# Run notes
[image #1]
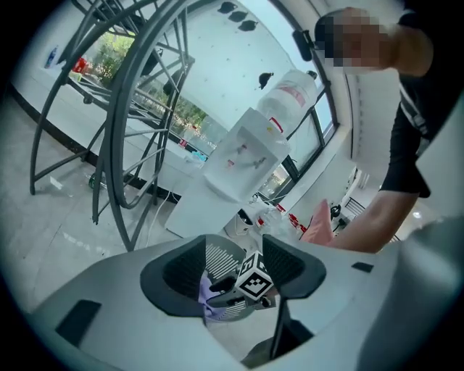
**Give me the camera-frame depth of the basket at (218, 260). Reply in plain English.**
About 0.468 m.

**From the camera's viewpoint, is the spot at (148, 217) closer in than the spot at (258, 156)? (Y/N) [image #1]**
N

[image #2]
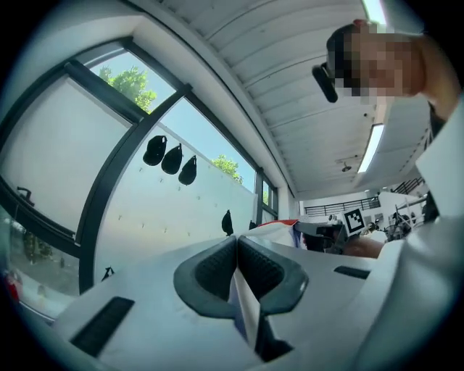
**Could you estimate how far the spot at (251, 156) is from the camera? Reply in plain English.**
It's about 1.691 m away.

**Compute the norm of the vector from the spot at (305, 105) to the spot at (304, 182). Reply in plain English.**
Close to 2.075 m.

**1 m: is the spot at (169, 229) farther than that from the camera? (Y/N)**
N

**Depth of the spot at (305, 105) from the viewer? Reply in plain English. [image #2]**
The depth is 1.073 m.

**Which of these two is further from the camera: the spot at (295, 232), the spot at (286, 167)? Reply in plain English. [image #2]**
The spot at (286, 167) is the more distant one.

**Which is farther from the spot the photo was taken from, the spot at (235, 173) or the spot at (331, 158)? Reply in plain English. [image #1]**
I think the spot at (331, 158).

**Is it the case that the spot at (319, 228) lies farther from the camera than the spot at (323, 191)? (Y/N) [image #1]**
N

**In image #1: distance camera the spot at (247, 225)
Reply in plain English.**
Somewhere near 0.915 m.

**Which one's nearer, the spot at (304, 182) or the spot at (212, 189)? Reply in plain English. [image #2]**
That's the spot at (212, 189).

